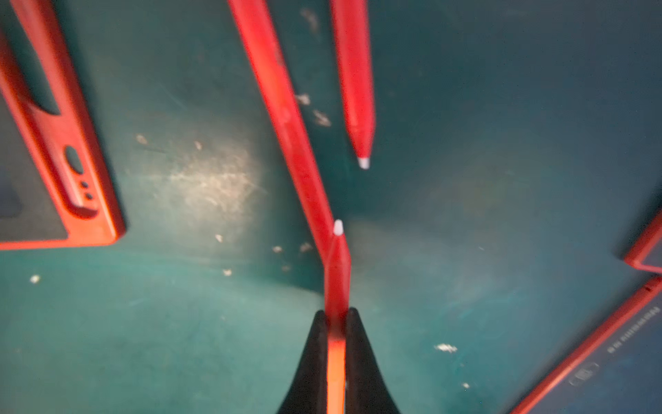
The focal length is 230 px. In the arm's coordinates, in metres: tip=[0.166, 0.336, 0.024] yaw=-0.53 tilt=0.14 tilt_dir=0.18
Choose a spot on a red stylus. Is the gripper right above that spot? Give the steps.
Red stylus: at (337, 272)
Spot straight below the gripper: (333, 326)
Error right in the picture ≈ 0.001 m
Error up in the picture ≈ 0.025 m
Picture right, in the arm's axes = (cos(yaw), sin(yaw)) = (cos(-0.53), sin(-0.53)) = (0.863, -0.506)
Picture up, in the arm's axes = (-sin(yaw), cos(yaw)) = (0.506, 0.863)
Move = error right · picture right + error up · picture up = 0.001 · (0.863, -0.506) + 0.025 · (0.506, 0.863) = (0.014, 0.021) m
Goal = tip + move = (0.166, 0.336) + (0.014, 0.021) = (0.180, 0.357) m
Distance to move = √(0.014² + 0.021²) = 0.025 m
Lined up (within 0.02 m)? 0.025 ≥ 0.02, so no
